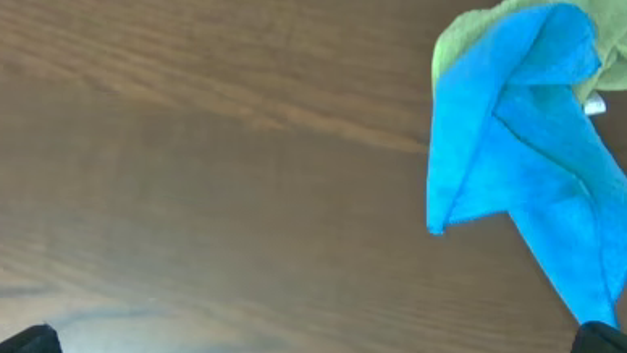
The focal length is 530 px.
Depth of the surface at (x=332, y=284) from the viewer? I need it in inches.

Around 17.4in.

Judging from the image, how far is the surface at (x=39, y=201) from the surface at (x=96, y=81)? I need it in inches.

Around 4.8in.

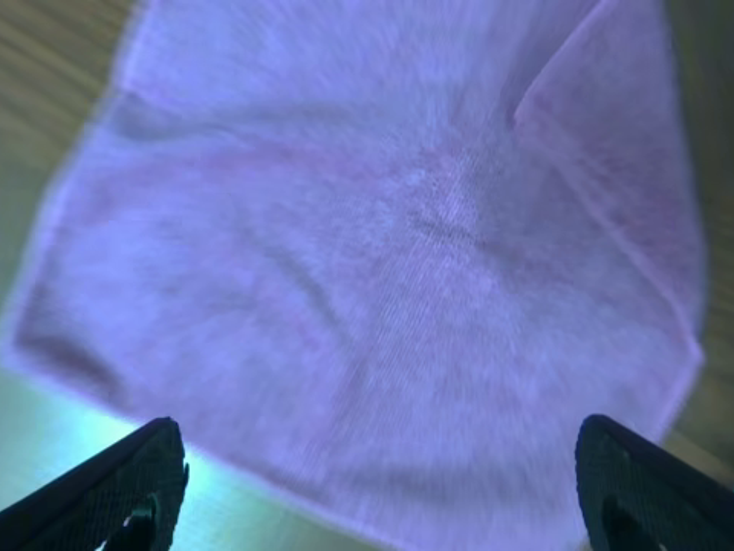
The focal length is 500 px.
Depth of the surface at (x=112, y=89) from the viewer? I need it in inches.

Around 9.3in.

Judging from the image, how far is the surface at (x=90, y=311) from the surface at (x=112, y=89)? I need it in inches.

Around 4.2in.

